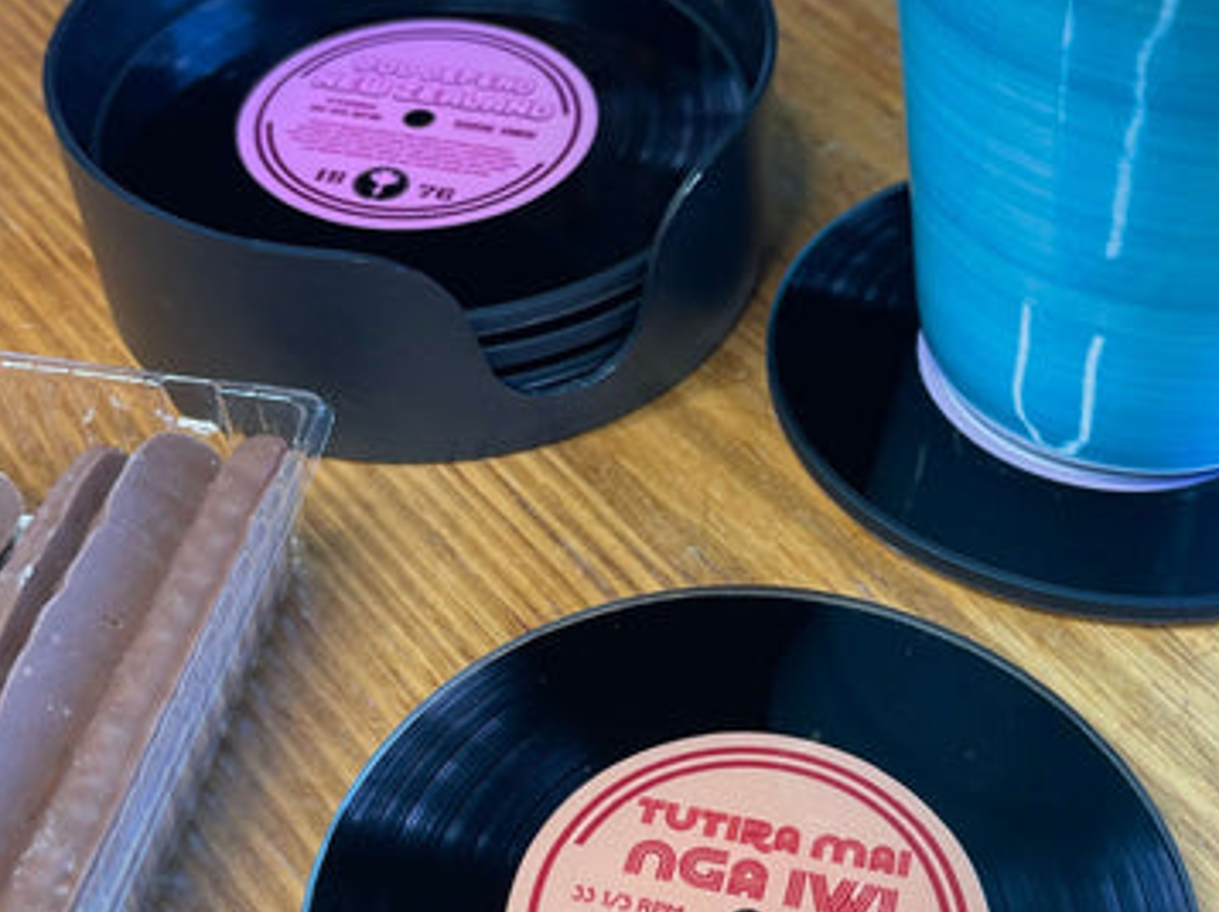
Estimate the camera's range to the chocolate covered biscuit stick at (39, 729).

Approx. 33.7 centimetres

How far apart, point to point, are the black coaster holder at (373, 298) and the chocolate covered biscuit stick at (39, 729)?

Approx. 7.1 centimetres

